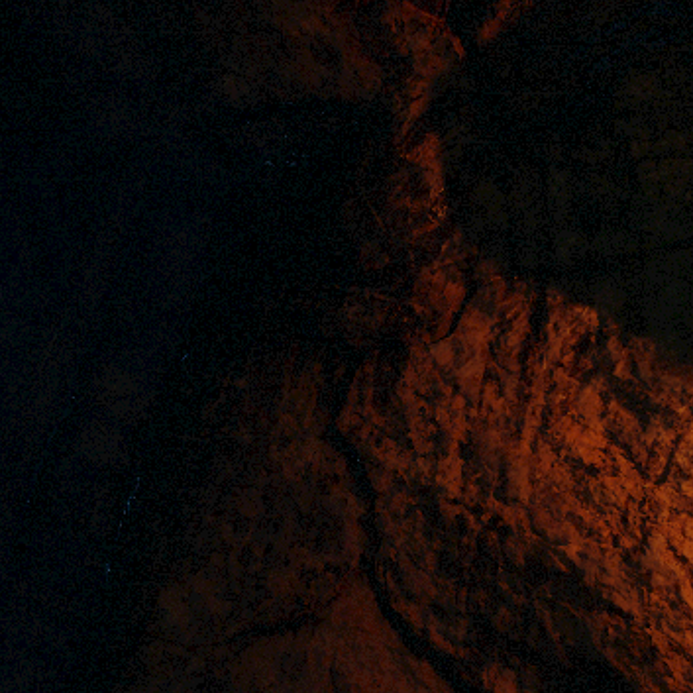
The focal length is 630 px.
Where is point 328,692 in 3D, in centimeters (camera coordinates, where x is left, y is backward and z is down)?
(9, -334, 198)

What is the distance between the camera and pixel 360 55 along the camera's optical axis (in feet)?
12.7

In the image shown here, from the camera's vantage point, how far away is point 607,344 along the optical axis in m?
3.80

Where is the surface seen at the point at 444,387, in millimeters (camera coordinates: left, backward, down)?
(-554, -3868, 284)

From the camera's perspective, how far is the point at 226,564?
364 cm

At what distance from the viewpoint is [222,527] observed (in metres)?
3.74

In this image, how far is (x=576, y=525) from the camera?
3.38 metres

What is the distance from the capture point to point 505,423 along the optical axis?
372 cm

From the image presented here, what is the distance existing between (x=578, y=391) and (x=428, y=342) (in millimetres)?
866

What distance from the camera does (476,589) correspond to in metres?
3.44

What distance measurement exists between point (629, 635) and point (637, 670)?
161 mm

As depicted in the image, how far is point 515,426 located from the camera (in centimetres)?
370

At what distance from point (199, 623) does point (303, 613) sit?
0.63 m

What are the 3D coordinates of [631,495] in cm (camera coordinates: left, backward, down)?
(-141, -337, 79)

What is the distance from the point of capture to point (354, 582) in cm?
361
